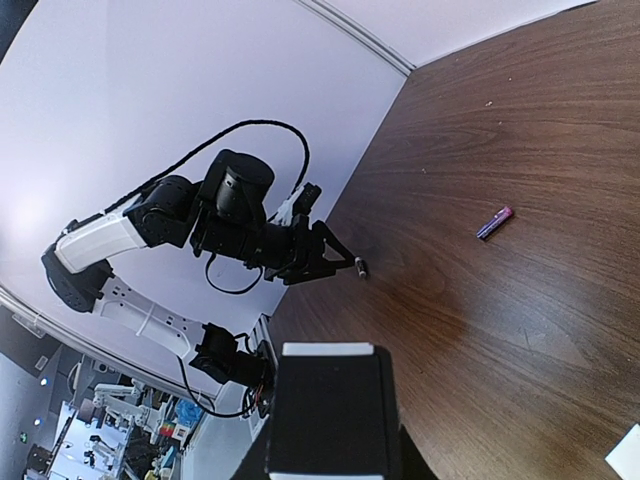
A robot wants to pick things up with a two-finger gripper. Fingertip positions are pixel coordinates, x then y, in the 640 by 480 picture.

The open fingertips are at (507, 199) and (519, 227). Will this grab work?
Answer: No

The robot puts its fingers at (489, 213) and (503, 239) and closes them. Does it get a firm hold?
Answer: Yes

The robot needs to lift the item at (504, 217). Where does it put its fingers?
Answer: [[491, 211], [503, 239]]

